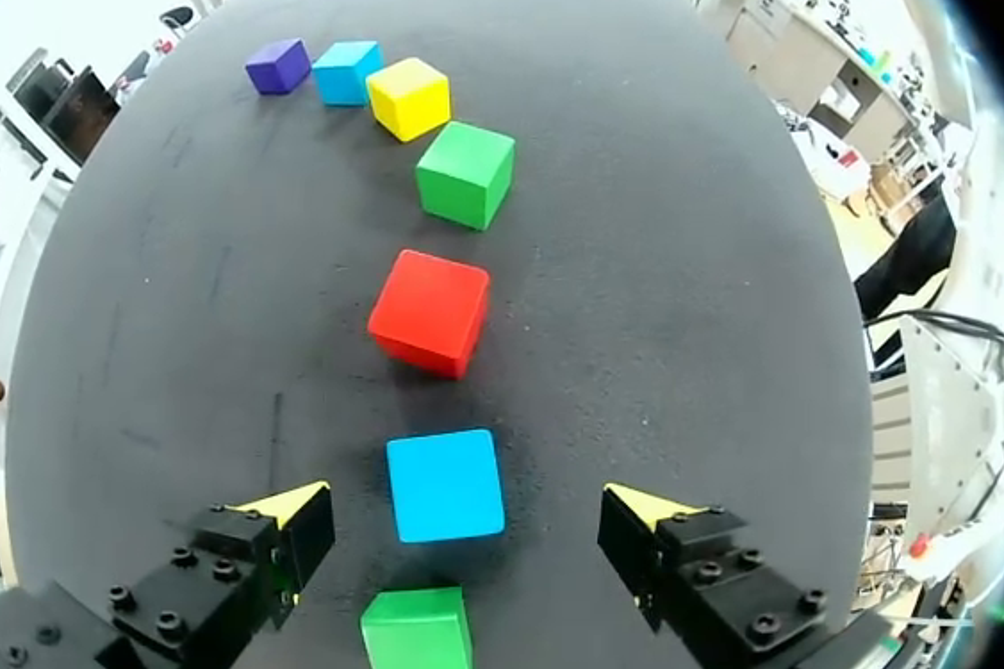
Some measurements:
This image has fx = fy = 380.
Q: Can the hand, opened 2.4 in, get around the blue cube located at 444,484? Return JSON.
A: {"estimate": true}
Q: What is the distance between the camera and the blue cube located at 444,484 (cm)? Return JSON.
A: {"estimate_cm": 10.1}
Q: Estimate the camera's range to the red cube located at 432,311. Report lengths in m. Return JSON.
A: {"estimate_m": 0.114}
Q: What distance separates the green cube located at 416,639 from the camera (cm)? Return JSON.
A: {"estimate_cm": 8.9}
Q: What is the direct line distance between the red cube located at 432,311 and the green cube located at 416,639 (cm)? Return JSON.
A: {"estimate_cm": 10.3}
